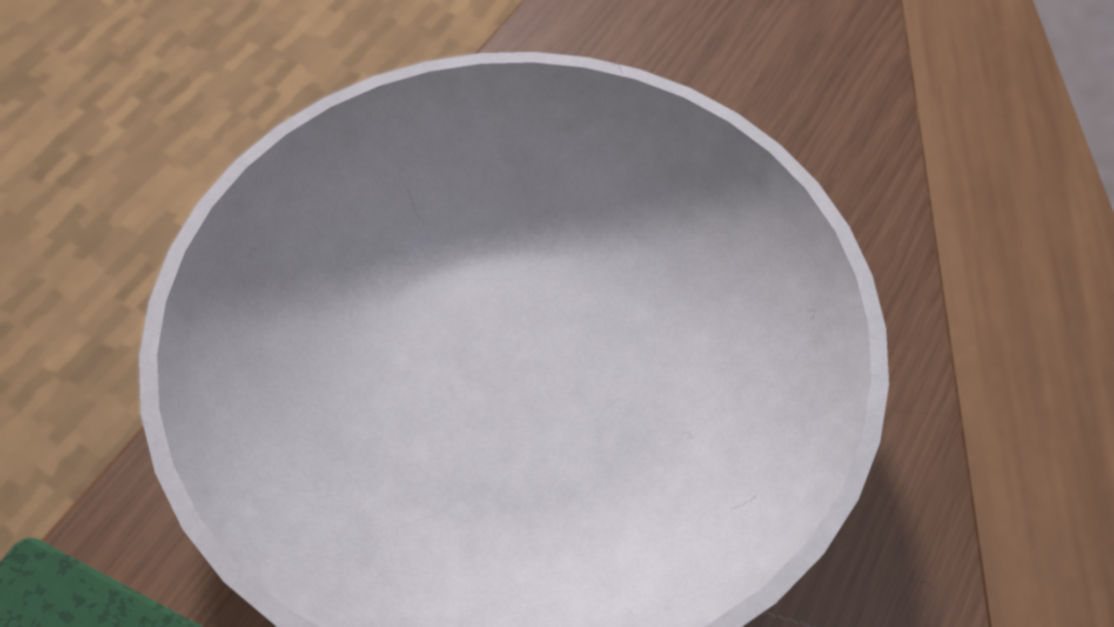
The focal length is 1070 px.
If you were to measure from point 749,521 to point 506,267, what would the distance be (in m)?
0.08

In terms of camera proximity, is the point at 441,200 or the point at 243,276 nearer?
the point at 243,276

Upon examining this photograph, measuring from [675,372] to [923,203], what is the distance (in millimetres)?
77

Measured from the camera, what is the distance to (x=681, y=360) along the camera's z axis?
0.713ft

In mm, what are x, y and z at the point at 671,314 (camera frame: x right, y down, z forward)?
(24, 0, 223)

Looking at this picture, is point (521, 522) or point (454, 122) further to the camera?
point (454, 122)

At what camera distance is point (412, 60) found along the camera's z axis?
4.364 feet

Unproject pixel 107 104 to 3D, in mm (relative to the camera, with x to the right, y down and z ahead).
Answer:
(-540, -252, 1282)

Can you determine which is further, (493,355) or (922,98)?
(922,98)

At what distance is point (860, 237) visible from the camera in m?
0.24

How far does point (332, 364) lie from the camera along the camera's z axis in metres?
0.21

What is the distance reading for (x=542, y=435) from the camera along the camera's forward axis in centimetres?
20.8

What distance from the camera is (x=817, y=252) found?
0.20m

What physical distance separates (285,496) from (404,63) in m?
1.20

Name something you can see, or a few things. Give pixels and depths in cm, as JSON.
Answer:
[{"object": "bowl", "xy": [513, 356], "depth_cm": 21.7}]

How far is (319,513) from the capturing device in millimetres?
193

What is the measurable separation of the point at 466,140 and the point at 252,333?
0.203 ft

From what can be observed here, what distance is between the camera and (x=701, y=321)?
0.22m
